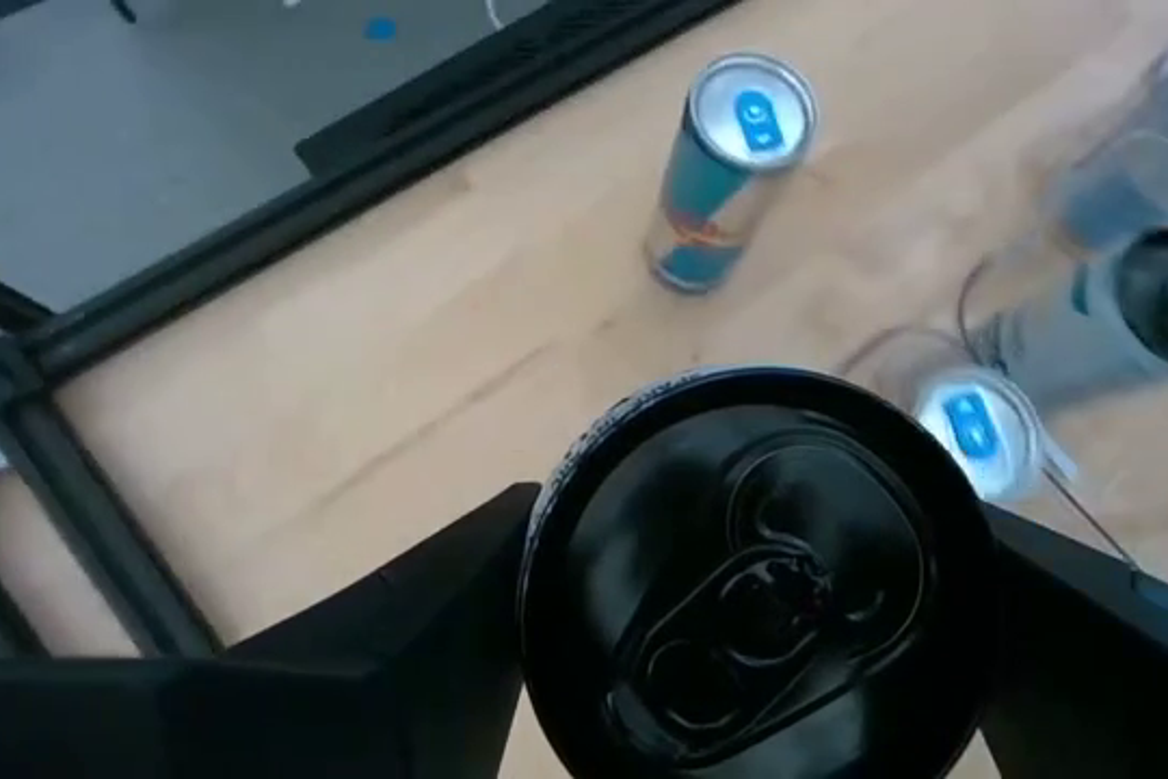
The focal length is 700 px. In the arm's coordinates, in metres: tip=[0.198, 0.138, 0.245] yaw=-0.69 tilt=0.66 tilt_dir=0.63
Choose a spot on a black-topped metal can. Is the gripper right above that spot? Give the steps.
Black-topped metal can: pixel (742, 585)
Spot straight below the gripper: (743, 519)
Gap right in the image ≈ -0.009 m
Gap up in the image ≈ -0.011 m
Image right, in the arm's axes = (cos(yaw), sin(yaw)) = (cos(-0.69), sin(-0.69)) = (0.771, -0.637)
Image up, in the arm's axes = (-sin(yaw), cos(yaw)) = (0.637, 0.771)
Move = gap right * image right + gap up * image up = -0.009 * (0.771, -0.637) + (-0.011) * (0.637, 0.771) = (-0.014, -0.003) m
New position = tip + move = (0.198, 0.138) + (-0.014, -0.003) = (0.184, 0.135) m
Distance to move = sqrt((-0.014)^2 + (-0.003)^2) = 0.014 m
Lined up (within 0.02 m)? 0.014 < 0.02, so yes
